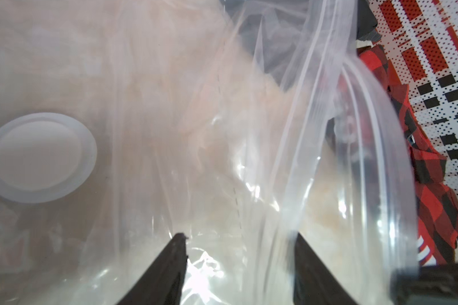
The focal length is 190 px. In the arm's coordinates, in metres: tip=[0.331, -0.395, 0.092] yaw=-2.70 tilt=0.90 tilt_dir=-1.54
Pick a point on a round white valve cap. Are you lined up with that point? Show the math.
Round white valve cap: at (38, 157)
Where the gripper would land if lowered straight down: (192, 226)
Error right in the image ~ -0.110 m
Error up in the image ~ 0.044 m
Image right, in the arm's axes = (cos(yaw), sin(yaw)) = (cos(-2.70), sin(-2.70)) = (-0.904, -0.427)
Image up, in the arm's axes = (-sin(yaw), cos(yaw)) = (0.427, -0.904)
Move = error right * image right + error up * image up = -0.110 * (-0.904, -0.427) + 0.044 * (0.427, -0.904) = (0.118, 0.007) m
Target = tip + move = (0.331, -0.395) + (0.118, 0.007) = (0.449, -0.388) m
Length of the move = sqrt(0.118**2 + 0.007**2) = 0.118 m
Lined up (within 0.02 m)? 0.118 >= 0.02, so no
